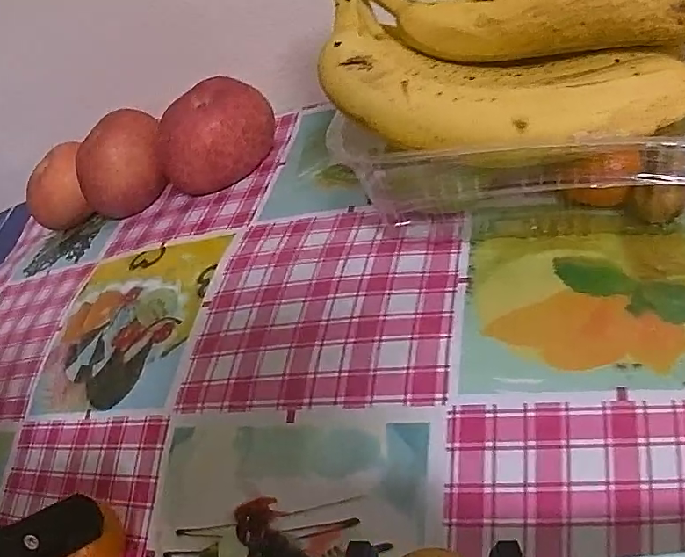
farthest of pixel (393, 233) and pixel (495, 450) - pixel (393, 233)
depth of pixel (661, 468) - 140mm
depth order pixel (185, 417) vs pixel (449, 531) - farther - pixel (185, 417)
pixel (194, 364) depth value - 241mm
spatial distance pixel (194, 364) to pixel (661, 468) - 198mm
